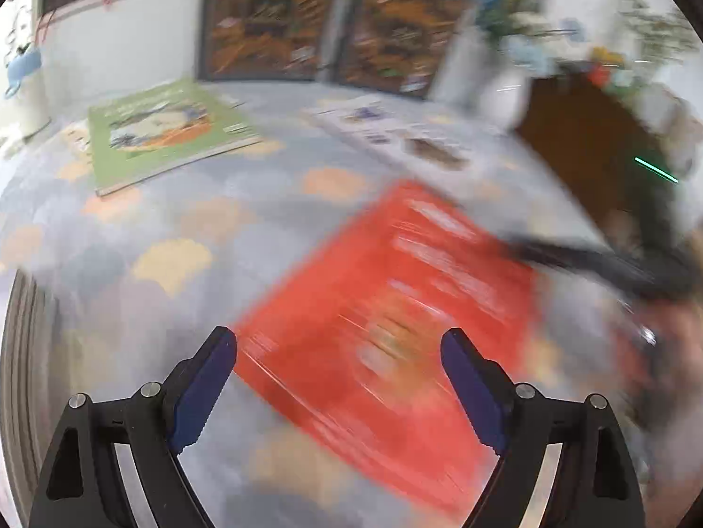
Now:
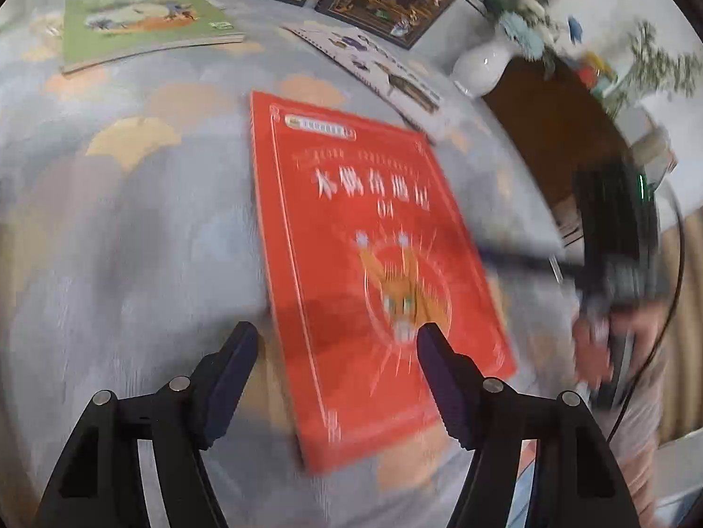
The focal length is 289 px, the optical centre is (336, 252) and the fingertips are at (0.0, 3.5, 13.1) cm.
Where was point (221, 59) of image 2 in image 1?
[242, 166]
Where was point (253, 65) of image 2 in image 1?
[271, 167]
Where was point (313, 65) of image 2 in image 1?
[329, 153]
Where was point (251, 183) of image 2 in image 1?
[279, 296]
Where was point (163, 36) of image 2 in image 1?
[184, 149]
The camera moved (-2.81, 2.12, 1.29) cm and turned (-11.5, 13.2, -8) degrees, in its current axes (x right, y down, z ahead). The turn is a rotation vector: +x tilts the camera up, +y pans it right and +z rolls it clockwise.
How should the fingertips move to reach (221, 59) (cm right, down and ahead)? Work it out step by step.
In image 1: (242, 166)
Lens distortion: too large to triangulate
Estimated depth ~ 18.1 cm
Right of the camera ~ -9.2 cm
Down from the camera ~ -15.4 cm
Offset = (right, down, depth) - fingertips = (-9.2, -15.4, 18.1) - (0.0, 3.5, 13.1) = (-9.2, -18.9, 5.0) cm
Is that point where the fingertips would close? no
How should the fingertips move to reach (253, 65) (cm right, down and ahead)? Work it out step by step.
In image 1: (271, 167)
Lens distortion: too large to triangulate
Estimated depth ~ 19.5 cm
Right of the camera ~ -6.9 cm
Down from the camera ~ -15.4 cm
Offset = (right, down, depth) - fingertips = (-6.9, -15.4, 19.5) - (0.0, 3.5, 13.1) = (-6.9, -18.9, 6.4) cm
Is that point where the fingertips would close? no
